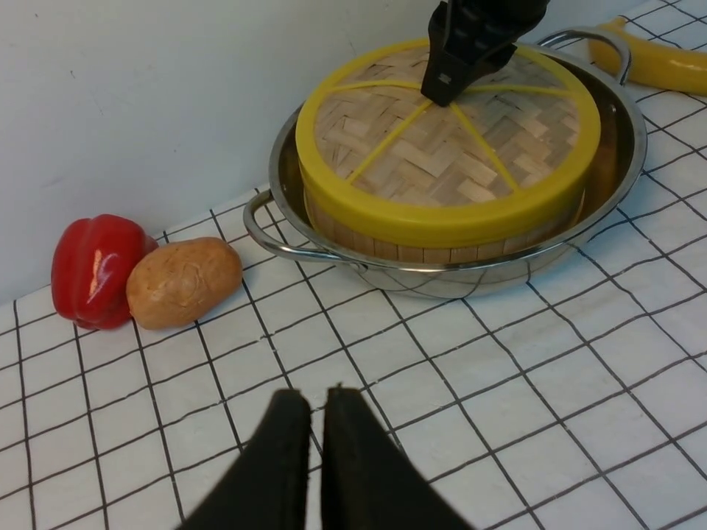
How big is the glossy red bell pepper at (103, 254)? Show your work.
Actual size ≈ 9.0 cm
Edges: (77, 325), (118, 216)
Apparent size = √((118 - 77)² + (325 - 216)²) = 116 px
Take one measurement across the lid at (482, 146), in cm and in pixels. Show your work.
Actual size ≈ 20.7 cm
Edges: (296, 136), (594, 152)
Apparent size = √((594 - 296)² + (152 - 136)²) = 298 px
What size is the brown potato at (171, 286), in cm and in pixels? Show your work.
Actual size ≈ 9.0 cm
Edges: (129, 309), (236, 252)
Apparent size = √((236 - 129)² + (309 - 252)²) = 121 px
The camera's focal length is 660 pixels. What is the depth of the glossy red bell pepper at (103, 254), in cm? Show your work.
Distance from the camera = focal length × actual size / apparent size = 660 × 9.0 / 116 = 51.2 cm
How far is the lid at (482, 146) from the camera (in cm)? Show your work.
Distance from the camera = focal length × actual size / apparent size = 660 × 20.7 / 298 = 45.8 cm
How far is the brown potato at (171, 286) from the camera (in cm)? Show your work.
Distance from the camera = focal length × actual size / apparent size = 660 × 9.0 / 121 = 49.1 cm
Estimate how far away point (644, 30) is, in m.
0.67
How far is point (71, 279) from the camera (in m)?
0.51
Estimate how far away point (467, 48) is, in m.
0.42
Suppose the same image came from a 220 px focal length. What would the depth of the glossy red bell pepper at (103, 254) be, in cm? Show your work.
Distance from the camera = focal length × actual size / apparent size = 220 × 9.0 / 116 = 17.1 cm
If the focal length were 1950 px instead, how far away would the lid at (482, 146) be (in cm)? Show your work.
Distance from the camera = focal length × actual size / apparent size = 1950 × 20.7 / 298 = 135.5 cm
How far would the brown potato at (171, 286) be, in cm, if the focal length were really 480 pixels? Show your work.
Distance from the camera = focal length × actual size / apparent size = 480 × 9.0 / 121 = 35.7 cm
